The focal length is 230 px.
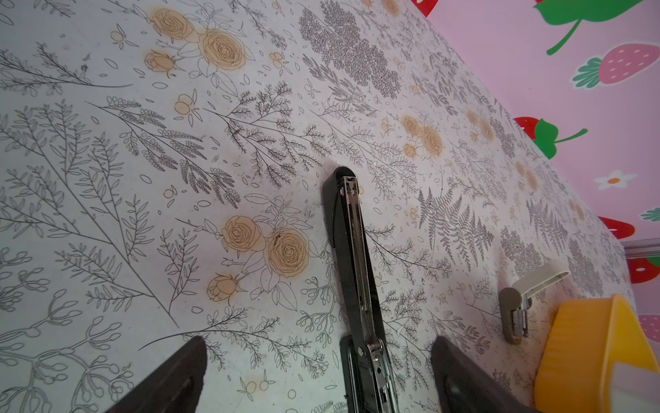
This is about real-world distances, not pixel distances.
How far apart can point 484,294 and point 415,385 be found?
0.16 meters

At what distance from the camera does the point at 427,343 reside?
24.3cm

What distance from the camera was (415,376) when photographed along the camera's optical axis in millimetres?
227

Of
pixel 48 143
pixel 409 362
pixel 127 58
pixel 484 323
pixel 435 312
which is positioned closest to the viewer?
pixel 48 143

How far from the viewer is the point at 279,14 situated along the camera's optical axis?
0.26 metres

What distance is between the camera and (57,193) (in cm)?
14.0

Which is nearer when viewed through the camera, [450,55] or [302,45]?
[302,45]

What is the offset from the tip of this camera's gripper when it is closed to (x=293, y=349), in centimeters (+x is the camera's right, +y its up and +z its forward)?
(-2.1, -4.6, 8.7)

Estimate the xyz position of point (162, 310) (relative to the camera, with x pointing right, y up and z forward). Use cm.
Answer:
(-10.3, -5.7, 15.0)

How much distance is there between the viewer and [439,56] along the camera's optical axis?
0.40 m

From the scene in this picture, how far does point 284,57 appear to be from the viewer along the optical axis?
244 mm

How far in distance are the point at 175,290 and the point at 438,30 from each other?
23.06 inches

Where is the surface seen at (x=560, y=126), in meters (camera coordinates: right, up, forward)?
(0.521, 0.183, 0.501)

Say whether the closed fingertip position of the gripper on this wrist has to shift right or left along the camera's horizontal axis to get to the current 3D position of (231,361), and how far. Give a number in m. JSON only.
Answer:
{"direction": "left", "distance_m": 0.061}

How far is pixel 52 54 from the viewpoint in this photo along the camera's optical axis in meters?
0.15

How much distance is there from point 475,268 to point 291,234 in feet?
0.86

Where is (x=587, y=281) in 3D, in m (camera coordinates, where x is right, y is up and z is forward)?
(0.548, -0.123, 0.471)

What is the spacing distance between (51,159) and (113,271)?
2.94 inches

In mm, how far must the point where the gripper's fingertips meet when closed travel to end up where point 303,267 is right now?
108

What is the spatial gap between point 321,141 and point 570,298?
20.77 inches

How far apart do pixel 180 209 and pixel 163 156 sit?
0.130ft

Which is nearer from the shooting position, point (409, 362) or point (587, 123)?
point (409, 362)

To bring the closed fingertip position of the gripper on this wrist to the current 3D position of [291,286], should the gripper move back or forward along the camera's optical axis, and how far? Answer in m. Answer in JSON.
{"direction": "forward", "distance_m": 0.098}

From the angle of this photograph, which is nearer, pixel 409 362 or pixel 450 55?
pixel 409 362

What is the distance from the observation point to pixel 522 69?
44.9 cm

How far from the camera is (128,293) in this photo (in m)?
0.14

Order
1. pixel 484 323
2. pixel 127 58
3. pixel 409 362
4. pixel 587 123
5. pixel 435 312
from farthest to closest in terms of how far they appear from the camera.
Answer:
pixel 587 123 → pixel 484 323 → pixel 435 312 → pixel 409 362 → pixel 127 58
